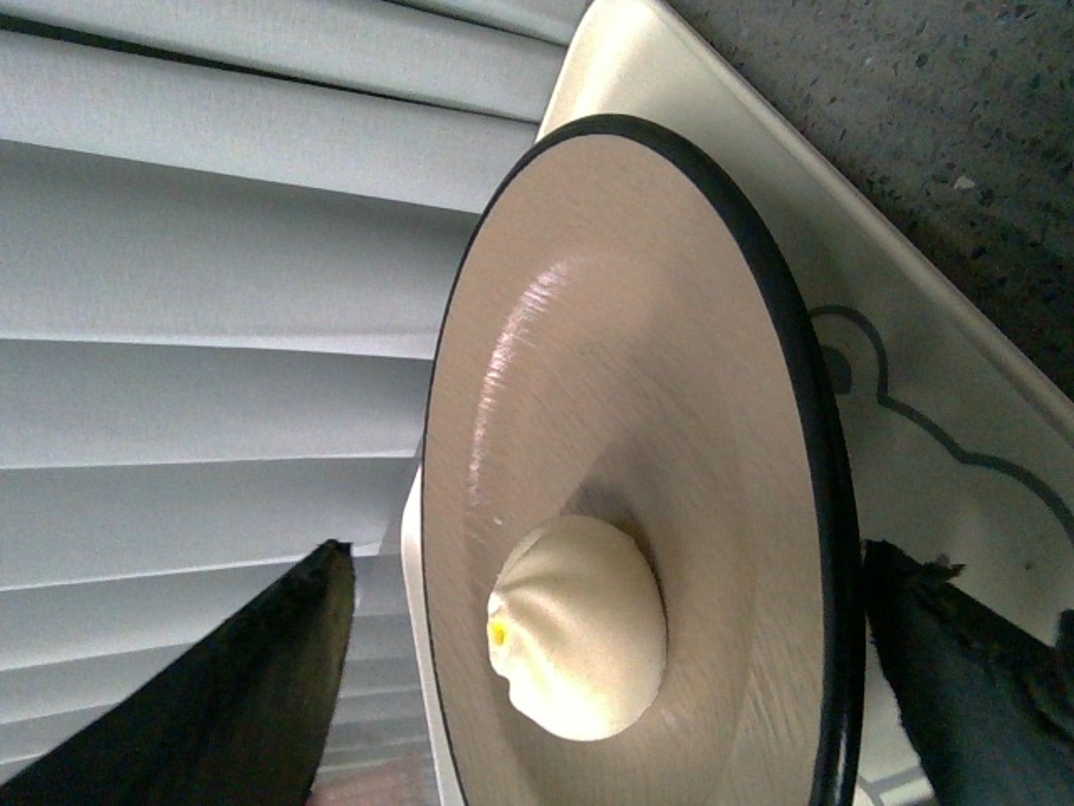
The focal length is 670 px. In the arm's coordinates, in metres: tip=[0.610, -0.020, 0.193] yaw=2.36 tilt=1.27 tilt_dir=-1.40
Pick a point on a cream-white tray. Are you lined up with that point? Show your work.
Cream-white tray: pixel (940, 405)
Going straight down, the gripper lands at: (931, 543)
Error right in the image ≈ 0.003 m
Error up in the image ≈ 0.027 m
Image right, in the arm's axes = (cos(yaw), sin(yaw)) = (cos(2.36), sin(2.36)) = (-0.710, 0.704)
Image up, in the arm's axes = (-sin(yaw), cos(yaw)) = (-0.704, -0.710)
Move = error right × image right + error up × image up = 0.003 × (-0.710, 0.704) + 0.027 × (-0.704, -0.710) = (-0.021, -0.017) m
Target = tip + move = (0.610, -0.020) + (-0.021, -0.017) = (0.589, -0.037) m
Length of the move = √((-0.021)² + (-0.017)²) = 0.027 m
Lined up (within 0.02 m)? 0.027 ≥ 0.02, so no
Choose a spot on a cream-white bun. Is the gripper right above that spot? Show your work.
Cream-white bun: pixel (579, 627)
Going straight down, the gripper lands at: (931, 543)
Error right in the image ≈ -0.056 m
Error up in the image ≈ -0.026 m
Image right, in the arm's axes = (cos(yaw), sin(yaw)) = (cos(2.36), sin(2.36)) = (-0.710, 0.704)
Image up, in the arm's axes = (-sin(yaw), cos(yaw)) = (-0.704, -0.710)
Move = error right × image right + error up × image up = -0.056 × (-0.710, 0.704) + (-0.026) × (-0.704, -0.710) = (0.058, -0.021) m
Target = tip + move = (0.610, -0.020) + (0.058, -0.021) = (0.668, -0.041) m
Length of the move = √(0.058² + (-0.021)²) = 0.062 m
Lined up (within 0.02 m)? 0.062 ≥ 0.02, so no
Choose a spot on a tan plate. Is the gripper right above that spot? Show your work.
Tan plate: pixel (672, 336)
Going straight down, the gripper lands at: (931, 543)
Error right in the image ≈ -0.049 m
Error up in the image ≈ 0.045 m
Image right, in the arm's axes = (cos(yaw), sin(yaw)) = (cos(2.36), sin(2.36)) = (-0.710, 0.704)
Image up, in the arm's axes = (-sin(yaw), cos(yaw)) = (-0.704, -0.710)
Move = error right × image right + error up × image up = -0.049 × (-0.710, 0.704) + 0.045 × (-0.704, -0.710) = (0.003, -0.066) m
Target = tip + move = (0.610, -0.020) + (0.003, -0.066) = (0.613, -0.086) m
Length of the move = √(0.003² + (-0.066)²) = 0.066 m
Lined up (within 0.02 m)? 0.066 ≥ 0.02, so no
